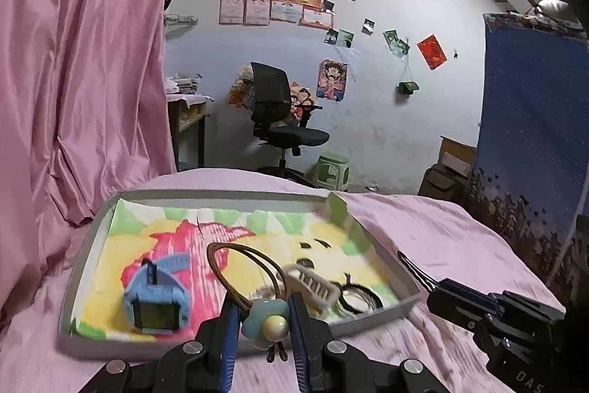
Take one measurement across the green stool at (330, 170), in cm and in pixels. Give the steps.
Actual size ≈ 29.6 cm
Edge pixels: (314, 170), (349, 172)
Size in pixels = √((349 - 314)² + (172 - 170)²) = 35 px
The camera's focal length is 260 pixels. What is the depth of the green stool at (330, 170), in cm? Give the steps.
Depth = focal length · actual size / size in pixels = 260 · 29.6 / 35 = 219.9 cm
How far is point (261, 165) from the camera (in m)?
2.17
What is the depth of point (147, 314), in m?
0.17
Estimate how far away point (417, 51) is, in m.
1.66
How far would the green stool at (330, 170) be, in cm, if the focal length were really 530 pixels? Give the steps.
Depth = focal length · actual size / size in pixels = 530 · 29.6 / 35 = 448.2 cm
